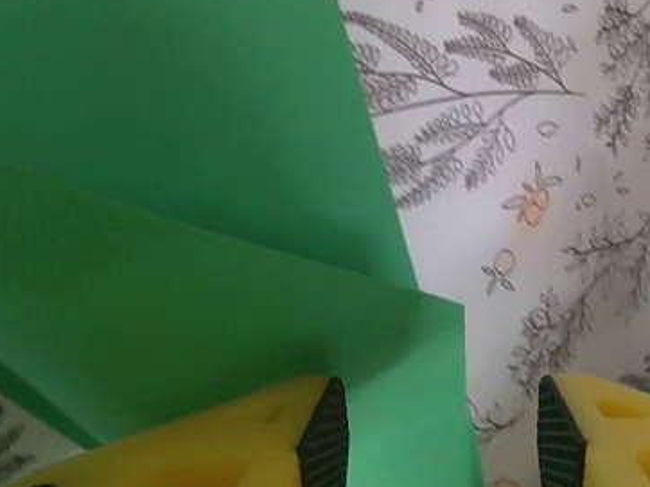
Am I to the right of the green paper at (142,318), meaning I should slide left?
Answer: yep
